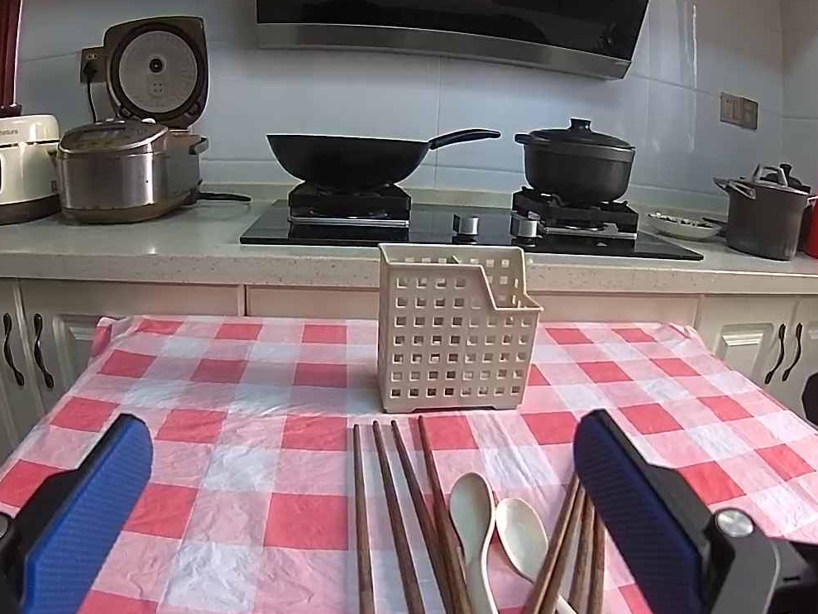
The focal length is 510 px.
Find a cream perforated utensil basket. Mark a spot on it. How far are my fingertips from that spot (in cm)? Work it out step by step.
Where the fingertips would meet: at (363, 408), depth ≈ 13.1 cm
Cream perforated utensil basket: at (460, 318), depth ≈ 45.6 cm
Forward = object depth - fingertip depth = 45.6 - 13.1 = 32.5 cm
Right of the fingertips ≈ 8.7 cm
Down from the fingertips ≈ 0.4 cm
Distance = sqrt(forward^2 + right^2 + down^2) = sqrt(32.5^2 + 8.7^2 + 0.4^2) = 33.6 cm
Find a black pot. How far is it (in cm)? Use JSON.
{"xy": [584, 165], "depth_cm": 87.6}
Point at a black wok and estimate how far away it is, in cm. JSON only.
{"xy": [327, 161], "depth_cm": 86.0}
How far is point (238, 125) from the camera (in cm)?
120.0
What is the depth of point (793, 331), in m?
0.78
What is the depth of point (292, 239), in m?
0.76
